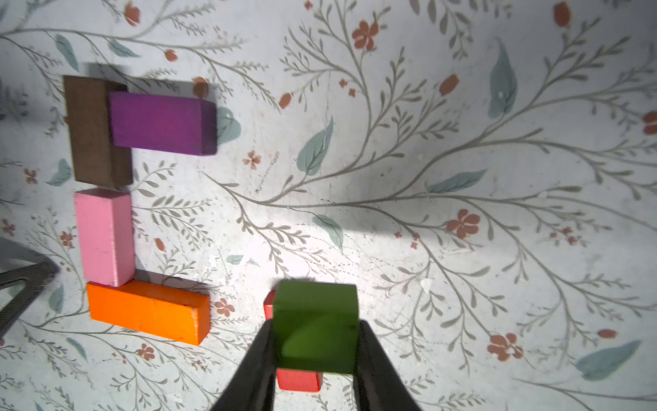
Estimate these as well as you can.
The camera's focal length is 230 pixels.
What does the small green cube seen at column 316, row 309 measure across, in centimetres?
About 3.0 cm
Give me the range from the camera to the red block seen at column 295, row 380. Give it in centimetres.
About 14.9 cm
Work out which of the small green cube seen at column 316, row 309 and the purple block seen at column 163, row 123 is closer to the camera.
The small green cube
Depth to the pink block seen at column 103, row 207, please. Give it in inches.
About 5.9 in
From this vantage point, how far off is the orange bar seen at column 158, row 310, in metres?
About 0.160 m
